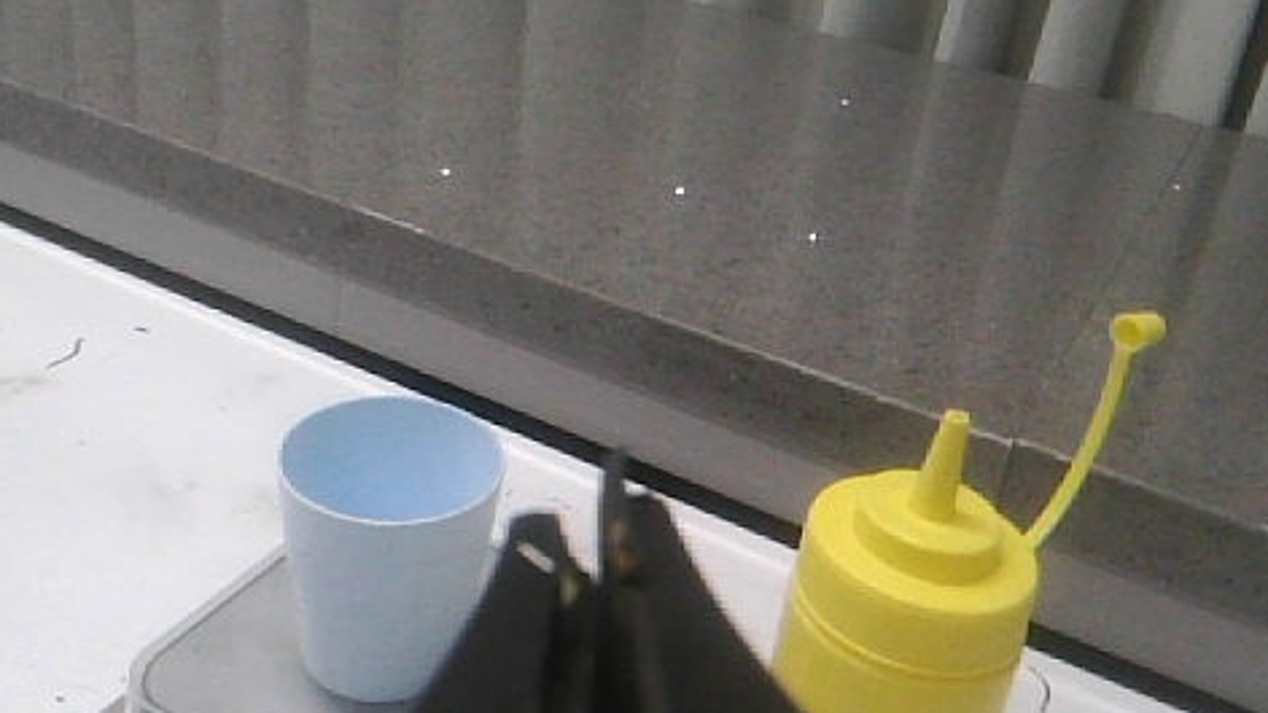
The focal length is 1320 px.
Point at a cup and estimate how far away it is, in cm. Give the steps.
Location: (394, 477)
Edge pixels: (393, 396), (393, 700)
Size in pixels = 700 - 396 = 304 px
Real size ~ 10.2 cm
Depth = focal length * real size / size in pixels = 1320 * 10.2 / 304 = 44.3 cm
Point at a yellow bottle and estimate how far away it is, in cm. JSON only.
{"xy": [913, 587], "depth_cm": 33.7}
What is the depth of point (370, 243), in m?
0.704
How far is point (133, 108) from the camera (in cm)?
80.0
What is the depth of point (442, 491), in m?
0.458
